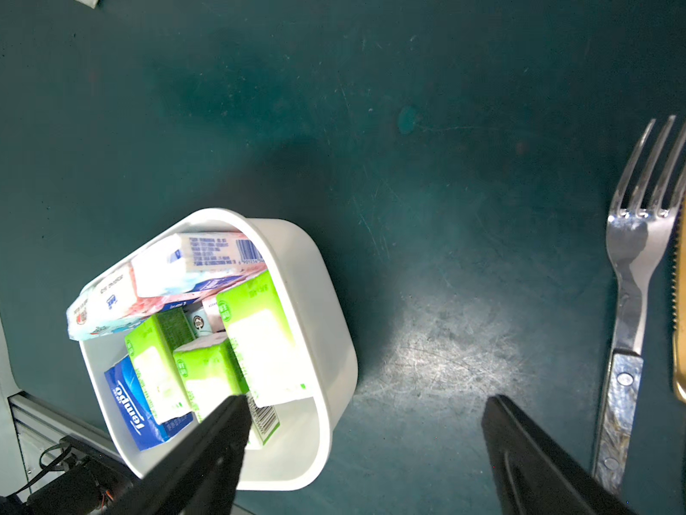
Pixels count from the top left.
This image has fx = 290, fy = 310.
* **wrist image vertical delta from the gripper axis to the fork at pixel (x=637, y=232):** up: 3.3 cm
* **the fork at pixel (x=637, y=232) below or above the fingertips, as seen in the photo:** above
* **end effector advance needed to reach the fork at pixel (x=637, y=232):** 7.2 cm
